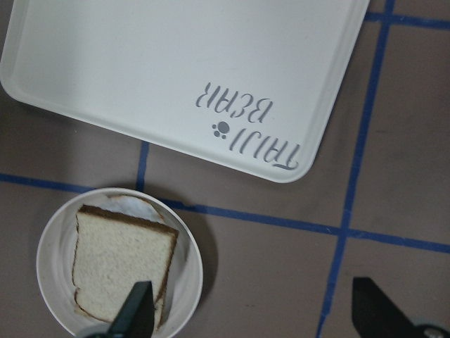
In this image, the bread near (122, 250) sits on the gripper's left.
Along where the gripper points, the separation between its tips and the bread near (122, 250) is 19.5 centimeters.
To line the gripper up with the plate near (230, 84), it should move 0.8 centimeters to the left and 13.0 centimeters up.
In the pointing direction, the distance still to close between the jaws and the plate near (230, 84) is 22.6 centimeters.
